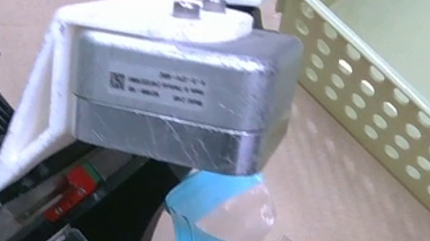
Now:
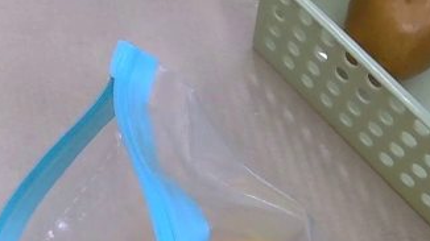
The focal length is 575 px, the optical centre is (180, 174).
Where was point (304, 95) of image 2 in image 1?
[326, 107]
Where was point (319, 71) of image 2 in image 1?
[344, 84]
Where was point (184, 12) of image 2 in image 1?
hidden
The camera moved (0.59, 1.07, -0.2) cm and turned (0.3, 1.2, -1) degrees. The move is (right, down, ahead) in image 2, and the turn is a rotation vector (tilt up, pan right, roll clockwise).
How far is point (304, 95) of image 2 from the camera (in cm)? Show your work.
Same point in image 1: (326, 107)
Lens distortion: small
With the camera's turn undone = (326, 107) rotated by (-0.3, -1.2, 1) degrees = (314, 113)
Disparity in y = 113 - 95 = 18 px
Pixels from centre = 113 - 174 = -61 px
Depth = (focal length * move down - pixels from centre * move ahead) / disparity = (575 * 1.07 - (-61) * (-0.2)) / 18 = (615.25 - 12.2) / 18 = 603.05 / 18 = 33.5 cm
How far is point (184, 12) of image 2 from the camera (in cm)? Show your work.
Same point in image 1: hidden, so can't triangulate
Depth ≈ 34.9 cm
